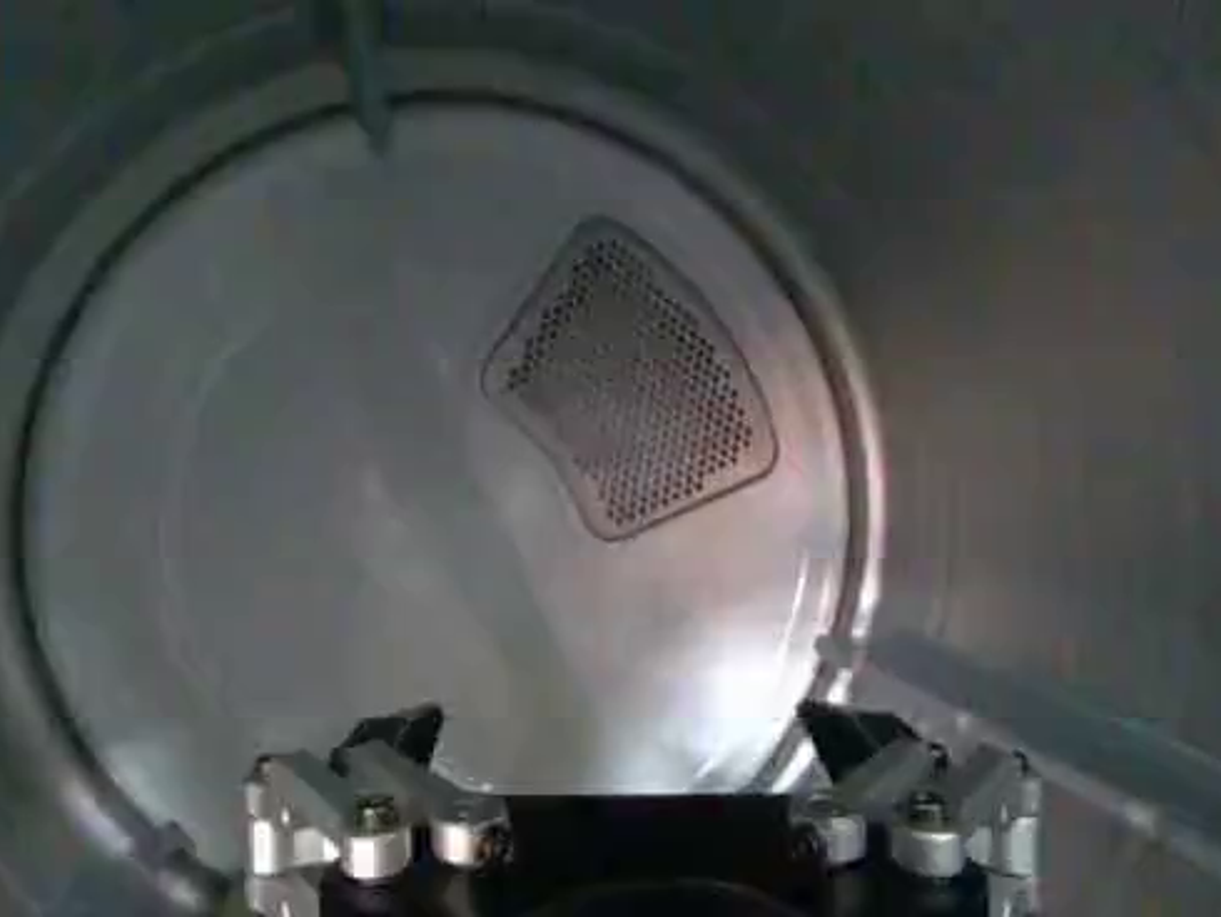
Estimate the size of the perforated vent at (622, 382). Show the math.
Actual size ~ 20.7 cm
Opposite edges: (541, 278), (712, 498)
Apparent size = sqrt((712 - 541)**2 + (498 - 278)**2) = 279 px
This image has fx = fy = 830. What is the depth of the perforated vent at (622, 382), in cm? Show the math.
Depth = focal length * actual size / apparent size = 830 * 20.7 / 279 = 61.6 cm
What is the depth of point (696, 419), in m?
0.610
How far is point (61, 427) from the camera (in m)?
0.559
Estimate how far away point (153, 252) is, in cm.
55.0
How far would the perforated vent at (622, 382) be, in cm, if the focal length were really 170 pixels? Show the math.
Depth = focal length * actual size / apparent size = 170 * 20.7 / 279 = 12.6 cm
